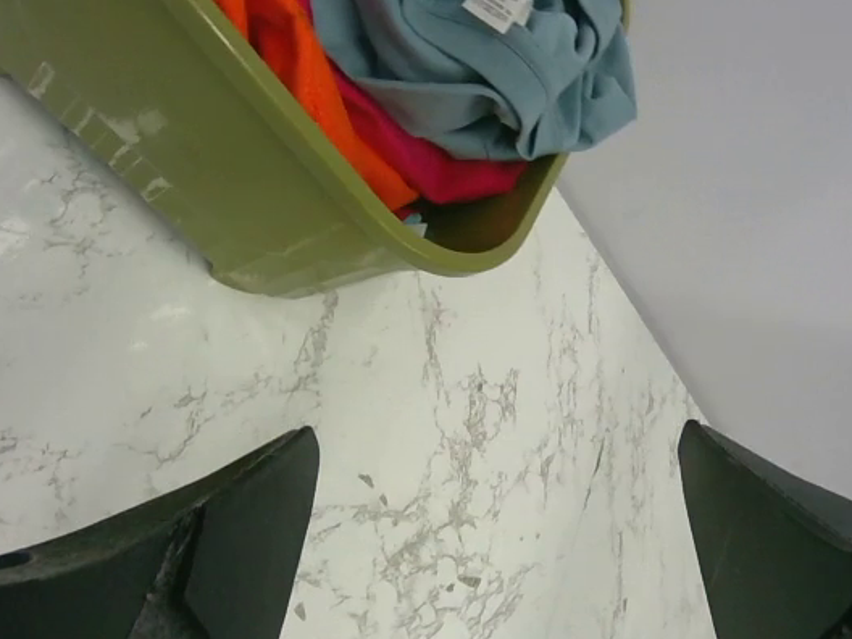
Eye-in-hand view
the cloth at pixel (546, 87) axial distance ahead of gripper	21.8 cm
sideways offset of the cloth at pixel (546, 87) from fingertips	right by 2.3 cm
